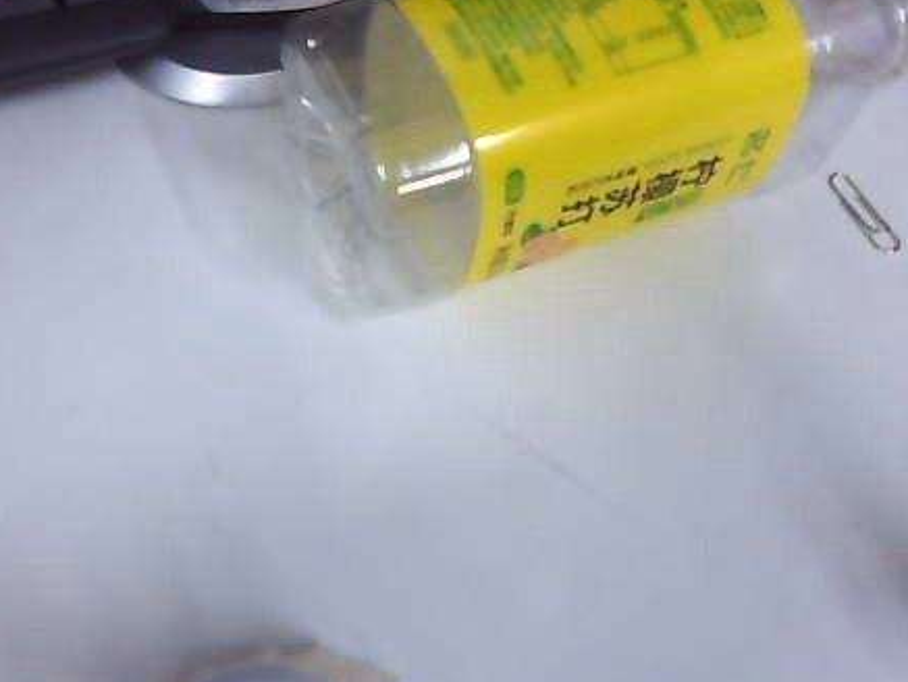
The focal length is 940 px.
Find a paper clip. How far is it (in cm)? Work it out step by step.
Position in the image: (863, 208)
Edge pixels: (830, 174), (895, 253)
Span in the image = sqrt((895 - 830)**2 + (253 - 174)**2) = 102 px
Actual span ~ 2.8 cm
Distance = focal length * actual span / span in the image = 940 * 2.8 / 102 = 25.8 cm
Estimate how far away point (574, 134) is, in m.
0.19
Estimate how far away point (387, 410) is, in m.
0.21
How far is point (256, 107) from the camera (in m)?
0.25
